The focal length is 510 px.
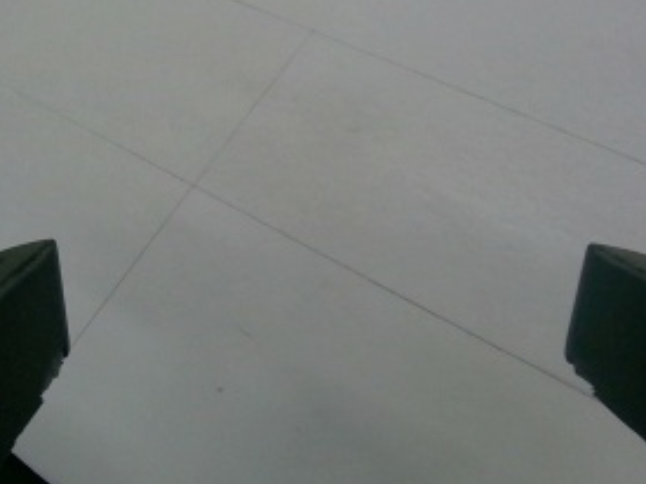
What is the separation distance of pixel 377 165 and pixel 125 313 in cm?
10.9

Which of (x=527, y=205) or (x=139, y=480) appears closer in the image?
(x=139, y=480)

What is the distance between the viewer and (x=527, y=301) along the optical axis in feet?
0.597

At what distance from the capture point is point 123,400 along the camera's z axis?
0.162 m

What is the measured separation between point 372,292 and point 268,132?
0.078m

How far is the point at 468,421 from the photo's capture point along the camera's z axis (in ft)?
0.543

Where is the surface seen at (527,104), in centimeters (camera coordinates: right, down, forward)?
(8.2, -5.6, 21.7)

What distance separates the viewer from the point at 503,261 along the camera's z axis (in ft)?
0.617

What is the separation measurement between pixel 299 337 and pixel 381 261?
40 mm

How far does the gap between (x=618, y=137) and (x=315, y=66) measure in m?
0.124

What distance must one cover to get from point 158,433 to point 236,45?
0.164 m

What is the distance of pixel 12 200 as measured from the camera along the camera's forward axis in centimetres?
19.0

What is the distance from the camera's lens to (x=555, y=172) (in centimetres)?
20.4

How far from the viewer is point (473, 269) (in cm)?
18.6

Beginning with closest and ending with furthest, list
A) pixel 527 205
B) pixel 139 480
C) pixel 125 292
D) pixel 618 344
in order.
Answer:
pixel 618 344 → pixel 139 480 → pixel 125 292 → pixel 527 205

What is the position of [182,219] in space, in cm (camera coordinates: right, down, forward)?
(-5.4, -0.9, 18.9)

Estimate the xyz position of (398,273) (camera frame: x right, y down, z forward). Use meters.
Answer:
(0.026, 0.011, 0.184)

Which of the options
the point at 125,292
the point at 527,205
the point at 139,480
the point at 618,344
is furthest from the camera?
the point at 527,205

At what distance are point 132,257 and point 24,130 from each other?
0.080 metres

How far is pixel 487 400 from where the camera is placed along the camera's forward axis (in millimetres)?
168

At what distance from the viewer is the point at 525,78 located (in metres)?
0.222

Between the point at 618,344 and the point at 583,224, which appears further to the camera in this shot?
the point at 583,224

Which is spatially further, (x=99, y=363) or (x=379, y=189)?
(x=379, y=189)
